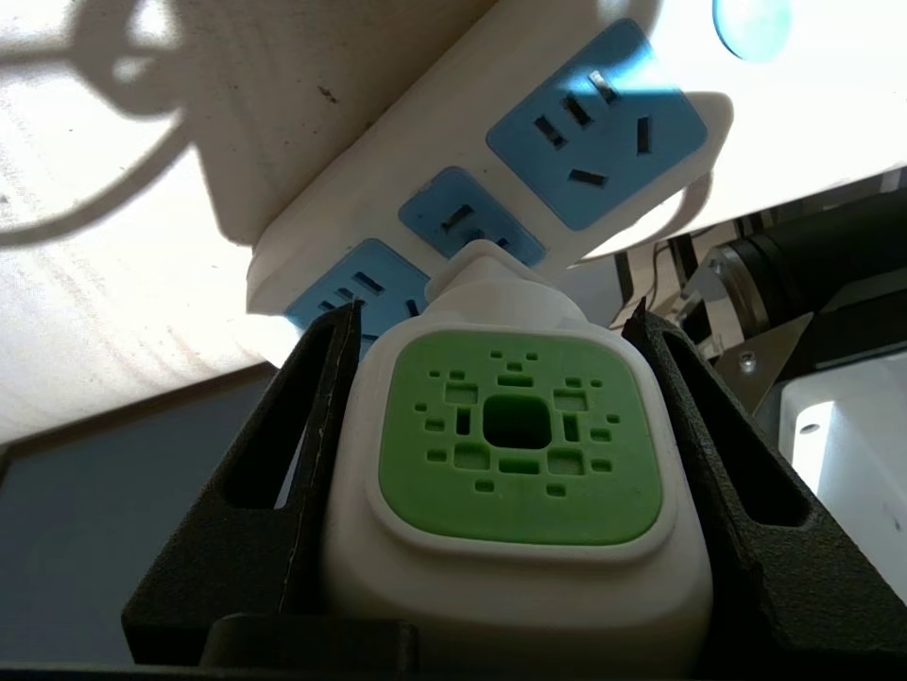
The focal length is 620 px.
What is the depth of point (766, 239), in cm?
43.6
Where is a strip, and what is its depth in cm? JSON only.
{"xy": [496, 179], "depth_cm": 13.5}
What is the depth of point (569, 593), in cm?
6.7
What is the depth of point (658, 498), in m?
0.073
